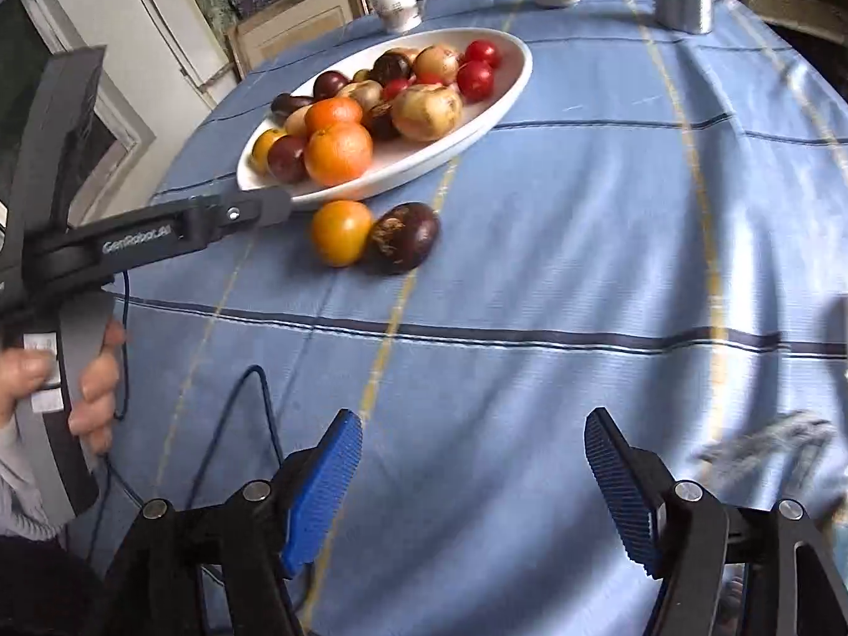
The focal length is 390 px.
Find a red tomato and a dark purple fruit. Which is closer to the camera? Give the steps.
Red tomato: at (474, 80), depth ≈ 24.3 cm
Dark purple fruit: at (401, 237), depth ≈ 19.3 cm
Comparison: 19.3 < 24.3
Closer to the camera: dark purple fruit
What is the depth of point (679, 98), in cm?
22.9
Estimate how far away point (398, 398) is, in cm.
17.4
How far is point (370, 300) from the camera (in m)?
0.205
